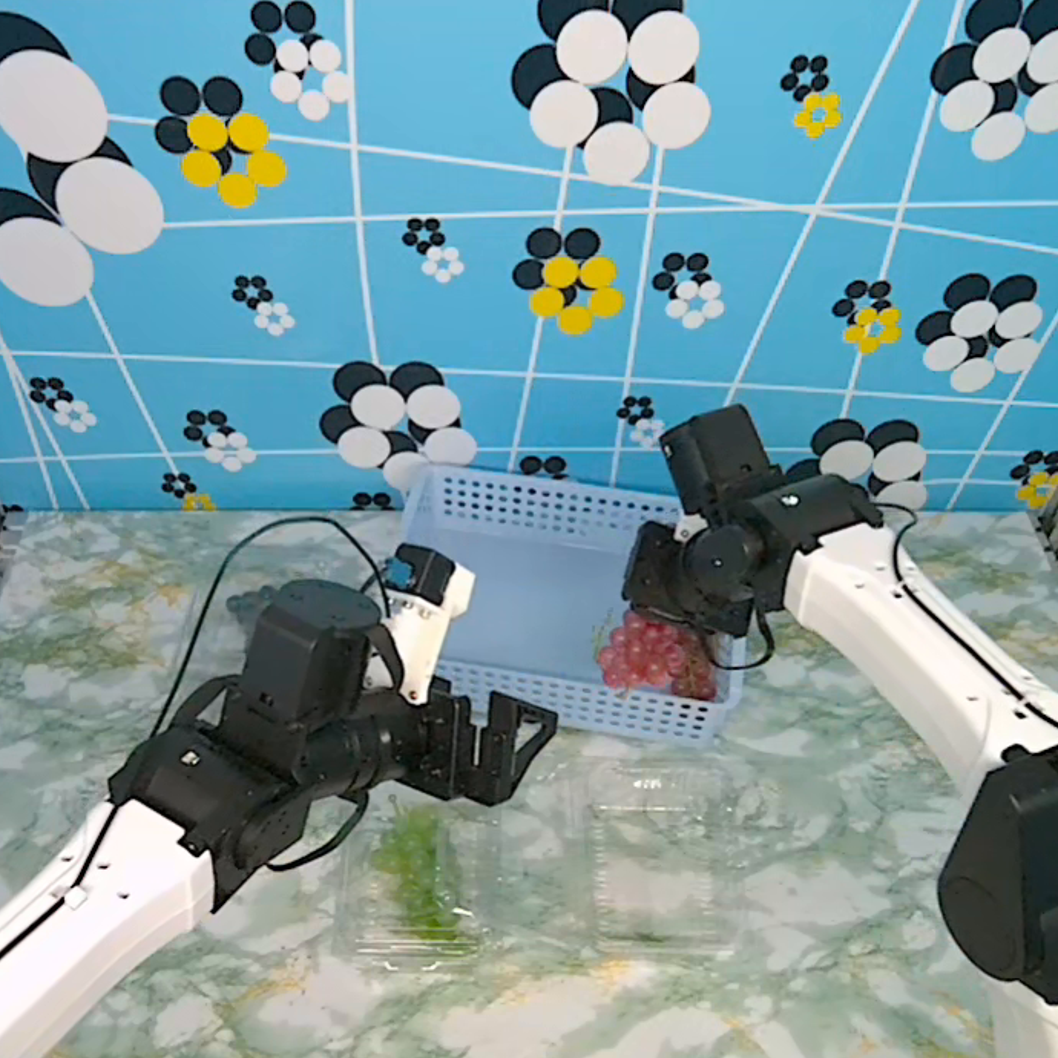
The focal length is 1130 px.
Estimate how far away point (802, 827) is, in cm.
99.5
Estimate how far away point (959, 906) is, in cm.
59.2
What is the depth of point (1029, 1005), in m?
0.578
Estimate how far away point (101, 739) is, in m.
1.056
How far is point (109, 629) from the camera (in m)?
1.147
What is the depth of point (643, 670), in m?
0.927
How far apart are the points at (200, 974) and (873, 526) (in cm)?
61.6
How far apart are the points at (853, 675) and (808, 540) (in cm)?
47.9
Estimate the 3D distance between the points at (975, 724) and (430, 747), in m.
0.301
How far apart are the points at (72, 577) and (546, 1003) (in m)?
0.657
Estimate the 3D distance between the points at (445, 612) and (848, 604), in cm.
23.4
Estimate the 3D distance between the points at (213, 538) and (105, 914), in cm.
75.3
